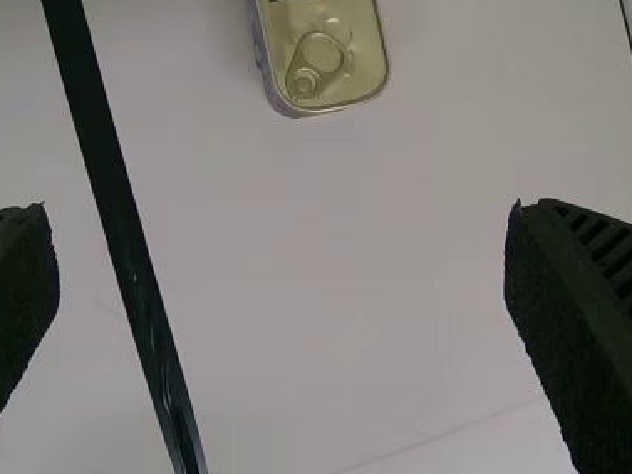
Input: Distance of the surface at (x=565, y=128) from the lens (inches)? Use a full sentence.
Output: The surface at (x=565, y=128) lies at roughly 14.9 inches from the camera.
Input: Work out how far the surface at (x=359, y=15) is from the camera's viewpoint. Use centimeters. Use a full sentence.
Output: The distance from the camera to the surface at (x=359, y=15) is 30.2 centimeters.
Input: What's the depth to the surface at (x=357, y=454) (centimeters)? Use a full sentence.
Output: The surface at (x=357, y=454) is at a depth of 36.1 centimeters.
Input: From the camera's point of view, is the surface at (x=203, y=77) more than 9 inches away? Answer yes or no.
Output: yes
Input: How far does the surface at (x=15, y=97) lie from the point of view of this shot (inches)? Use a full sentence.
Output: The range from the camera to the surface at (x=15, y=97) is 12.4 inches.
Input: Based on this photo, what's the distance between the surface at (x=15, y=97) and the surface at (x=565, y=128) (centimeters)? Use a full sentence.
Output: The distance from the surface at (x=15, y=97) to the surface at (x=565, y=128) is 29.8 centimeters.
